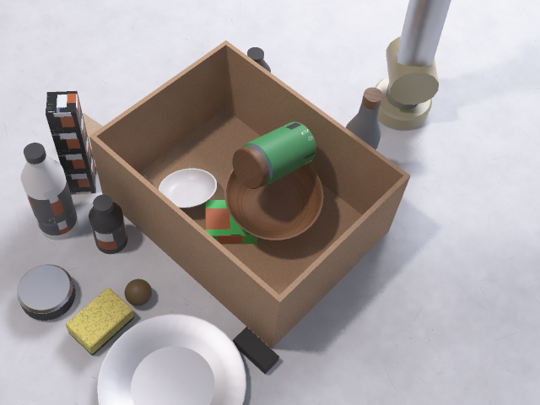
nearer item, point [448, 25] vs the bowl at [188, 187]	The bowl at [188, 187].
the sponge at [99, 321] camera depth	110.7 centimetres.
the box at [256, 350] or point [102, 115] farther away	Point [102, 115].
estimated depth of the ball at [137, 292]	112.9 centimetres.
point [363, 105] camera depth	114.0 centimetres.
